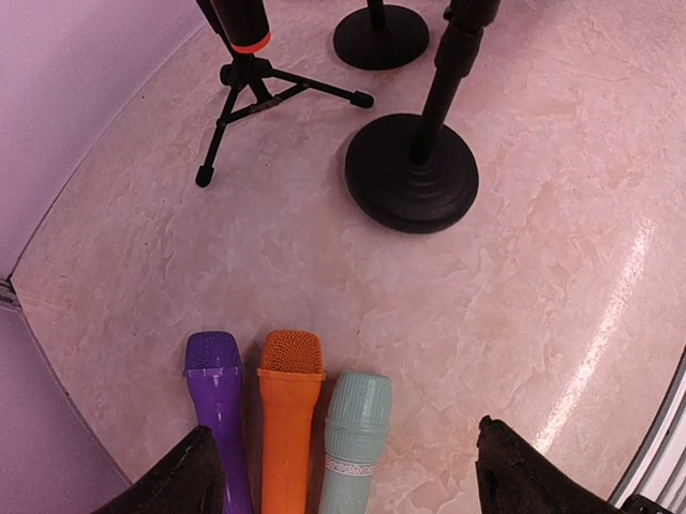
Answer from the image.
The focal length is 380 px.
**Question:** Relative to my fingertips, how far to the side is the purple microphone near column 212, row 372?
[A] left by 9.6 centimeters
[B] right by 9.6 centimeters
**Answer:** A

**Question:** Please report the distance between the fingertips and the orange microphone near column 292, row 366.
[A] 10.8 centimeters
[B] 16.0 centimeters
**Answer:** B

**Question:** How much must you move, and which ways, to put your fingers on the tripod stand near column 249, row 70?
[A] right by 8.6 centimeters, then up by 10.5 centimeters, then forward by 29.1 centimeters
[B] left by 8.6 centimeters, then up by 10.5 centimeters, then forward by 29.1 centimeters
[C] left by 8.6 centimeters, then down by 10.5 centimeters, then forward by 29.1 centimeters
[D] right by 8.6 centimeters, then down by 10.5 centimeters, then forward by 29.1 centimeters
**Answer:** B

